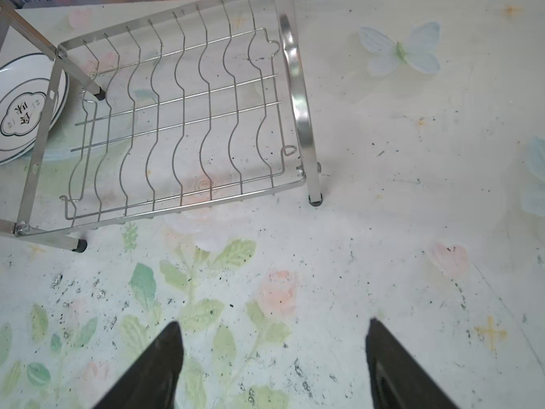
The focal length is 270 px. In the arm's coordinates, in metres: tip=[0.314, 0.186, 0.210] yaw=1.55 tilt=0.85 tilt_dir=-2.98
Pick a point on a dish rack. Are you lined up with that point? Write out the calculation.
Dish rack: pixel (189, 131)
Going straight down, the gripper lands at: (310, 307)
Offset right in the image ≈ -0.158 m
Offset up in the image ≈ 0.211 m
Image right, in the arm's axes = (cos(yaw), sin(yaw)) = (cos(1.55), sin(1.55)) = (0.021, 1.000)
Image up, in the arm's axes = (-sin(yaw), cos(yaw)) = (-1.000, 0.021)
Move = offset right × image right + offset up × image up = -0.158 × (0.021, 1.000) + 0.211 × (-1.000, 0.021) = (-0.214, -0.154) m
Goal = tip + move = (0.314, 0.186) + (-0.214, -0.154) = (0.100, 0.032) m
Length of the move = √((-0.214)² + (-0.154)²) = 0.264 m
Lined up (within 0.02 m)? 0.264 ≥ 0.02, so no
